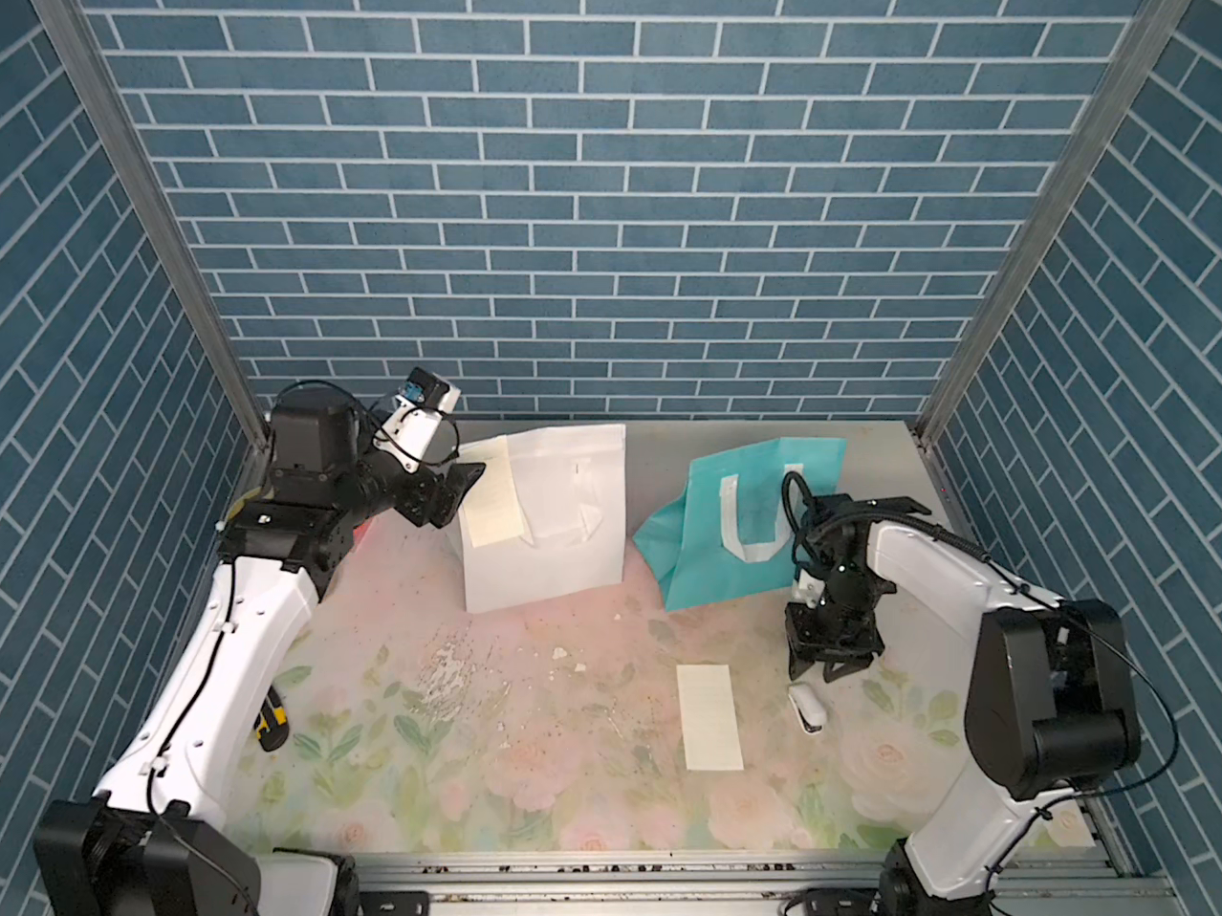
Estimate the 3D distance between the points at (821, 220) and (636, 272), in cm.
26.4
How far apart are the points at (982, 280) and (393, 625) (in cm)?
100.5
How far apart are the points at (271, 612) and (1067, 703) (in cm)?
57.4
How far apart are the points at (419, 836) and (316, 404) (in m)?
0.531
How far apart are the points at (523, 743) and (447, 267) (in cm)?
67.0
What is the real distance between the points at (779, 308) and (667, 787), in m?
0.712
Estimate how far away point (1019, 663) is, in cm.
49.0
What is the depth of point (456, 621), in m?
0.987
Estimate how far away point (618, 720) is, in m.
0.903
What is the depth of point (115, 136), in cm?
85.4
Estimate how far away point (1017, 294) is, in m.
1.036
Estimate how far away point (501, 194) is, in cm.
94.2
